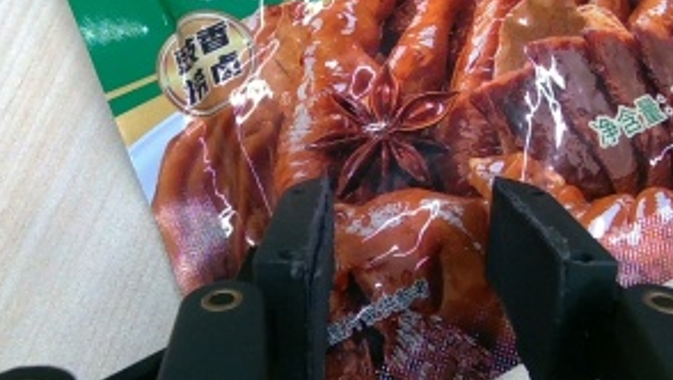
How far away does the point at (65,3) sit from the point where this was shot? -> 0.14 m
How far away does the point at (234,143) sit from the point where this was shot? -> 0.11 m
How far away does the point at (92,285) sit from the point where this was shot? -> 0.11 m
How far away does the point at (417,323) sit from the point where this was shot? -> 0.10 m
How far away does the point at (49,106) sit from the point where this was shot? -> 0.13 m
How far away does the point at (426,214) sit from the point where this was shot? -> 0.11 m
